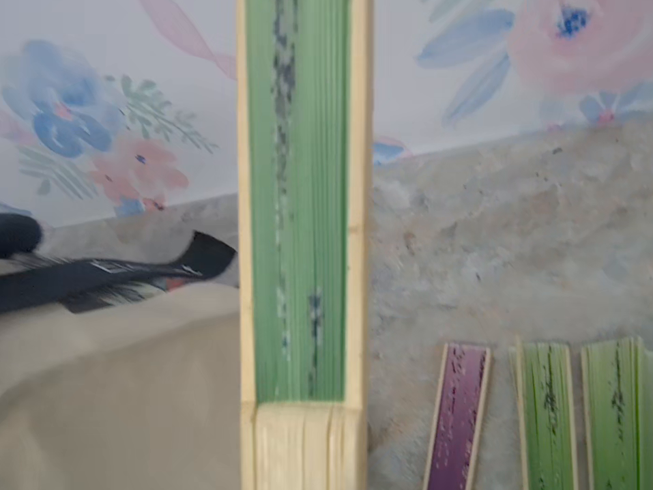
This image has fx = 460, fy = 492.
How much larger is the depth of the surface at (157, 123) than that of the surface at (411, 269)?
143 mm
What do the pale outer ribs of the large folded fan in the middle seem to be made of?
They seem to be made of bamboo or light wood.
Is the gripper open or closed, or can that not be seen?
It can't be seen clearly
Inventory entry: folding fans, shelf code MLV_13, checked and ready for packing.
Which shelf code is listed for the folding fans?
MLV_13
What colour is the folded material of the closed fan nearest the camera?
Green
